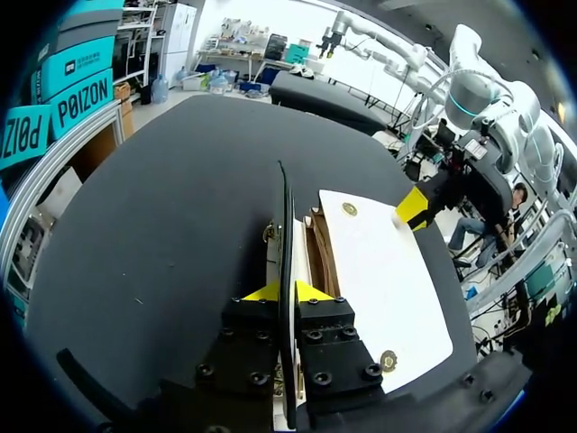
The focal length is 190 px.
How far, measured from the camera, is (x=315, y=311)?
80mm

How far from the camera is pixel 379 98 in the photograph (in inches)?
140.87

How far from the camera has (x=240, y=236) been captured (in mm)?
208

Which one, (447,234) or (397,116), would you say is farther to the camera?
(397,116)

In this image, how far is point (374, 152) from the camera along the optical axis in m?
0.535

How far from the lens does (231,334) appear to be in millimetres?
70

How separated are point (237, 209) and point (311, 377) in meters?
0.208

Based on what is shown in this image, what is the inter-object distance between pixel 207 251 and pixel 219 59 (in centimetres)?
476.6

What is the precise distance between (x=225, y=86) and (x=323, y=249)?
12.515 feet

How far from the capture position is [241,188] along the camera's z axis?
26.1 centimetres

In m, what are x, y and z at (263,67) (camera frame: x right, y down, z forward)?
(-0.526, -3.208, 3.206)

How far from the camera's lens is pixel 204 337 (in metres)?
0.127

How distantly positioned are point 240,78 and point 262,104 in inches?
155.55

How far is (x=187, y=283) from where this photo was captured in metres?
0.155

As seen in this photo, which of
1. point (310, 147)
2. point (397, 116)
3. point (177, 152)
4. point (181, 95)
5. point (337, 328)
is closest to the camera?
point (337, 328)

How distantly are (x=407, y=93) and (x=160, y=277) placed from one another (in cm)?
512.8

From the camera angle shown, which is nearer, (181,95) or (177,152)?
(177,152)

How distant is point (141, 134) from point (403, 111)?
16.850ft

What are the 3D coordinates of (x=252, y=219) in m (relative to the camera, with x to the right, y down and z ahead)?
(-0.043, 0.005, 0.230)

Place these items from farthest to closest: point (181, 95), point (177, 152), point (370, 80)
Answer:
point (370, 80)
point (181, 95)
point (177, 152)

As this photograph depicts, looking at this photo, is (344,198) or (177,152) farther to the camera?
(177,152)

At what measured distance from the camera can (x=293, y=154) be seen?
1.203ft

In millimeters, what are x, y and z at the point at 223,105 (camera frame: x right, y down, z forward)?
(-197, -334, 487)
